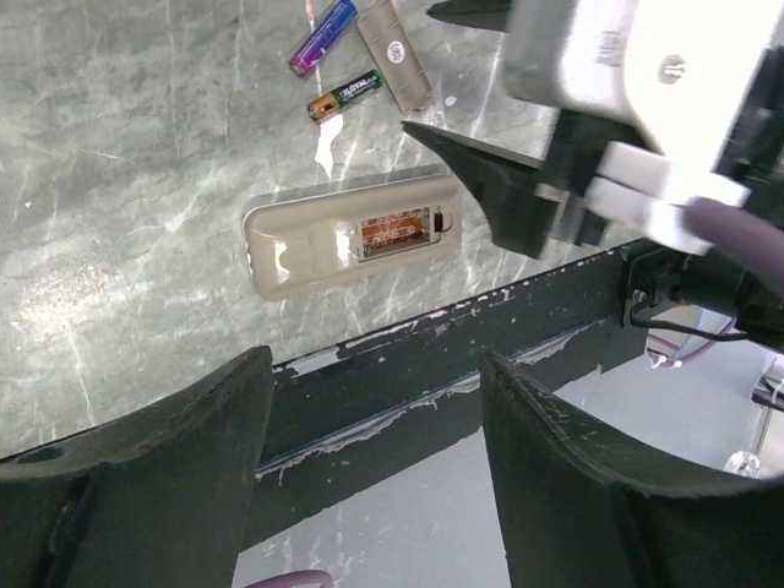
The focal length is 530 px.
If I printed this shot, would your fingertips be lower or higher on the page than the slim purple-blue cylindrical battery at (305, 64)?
lower
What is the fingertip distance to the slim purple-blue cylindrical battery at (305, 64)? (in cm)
about 17.1 centimeters
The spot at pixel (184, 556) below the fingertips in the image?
yes
